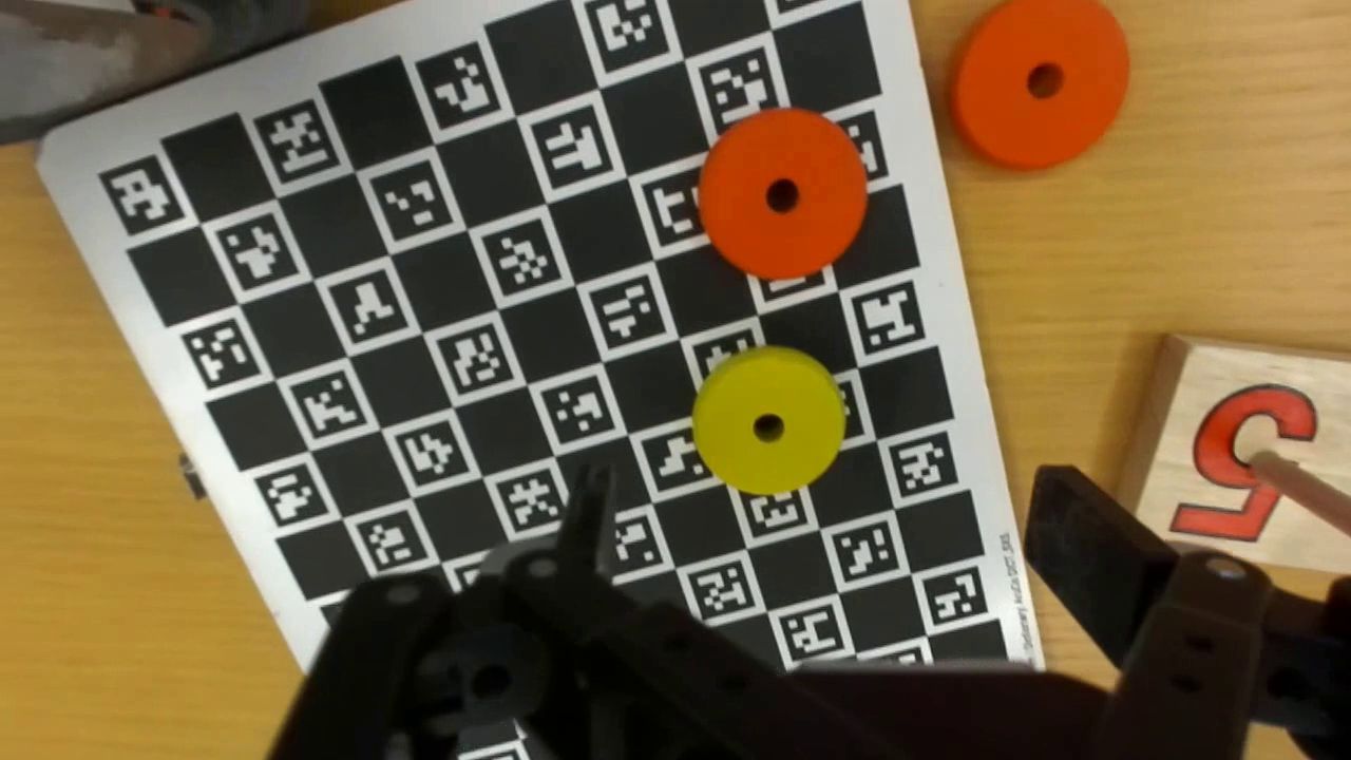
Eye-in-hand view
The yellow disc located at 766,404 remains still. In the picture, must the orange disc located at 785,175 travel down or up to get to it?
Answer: Down
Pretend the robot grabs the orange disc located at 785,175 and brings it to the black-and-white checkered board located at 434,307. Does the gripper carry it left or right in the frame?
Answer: Left
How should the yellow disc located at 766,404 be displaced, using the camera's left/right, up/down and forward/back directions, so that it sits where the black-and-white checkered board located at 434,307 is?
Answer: Left by 8.1 cm, up by 2.4 cm, forward by 0.5 cm
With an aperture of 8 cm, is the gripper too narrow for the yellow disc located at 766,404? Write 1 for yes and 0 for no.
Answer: 0
